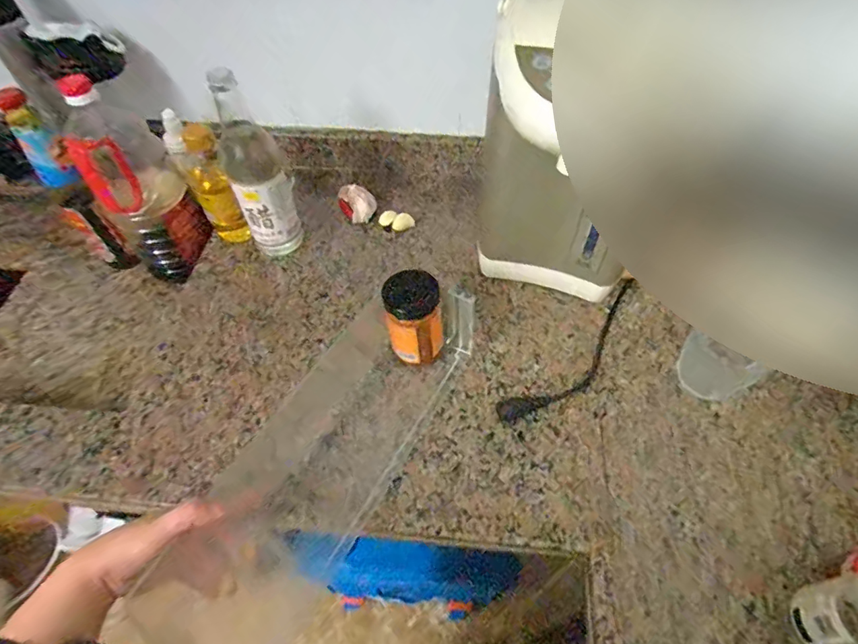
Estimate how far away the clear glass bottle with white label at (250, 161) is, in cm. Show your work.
Edges: (210, 70), (293, 252)
True size ≈ 24.7 cm
Size in the image = sqrt((293 - 210)^2 + (252 - 70)^2) = 200 px
Focal length ≈ 490 px
Distance = focal length * true size / size in the image = 490 * 24.7 / 200 = 60.5 cm
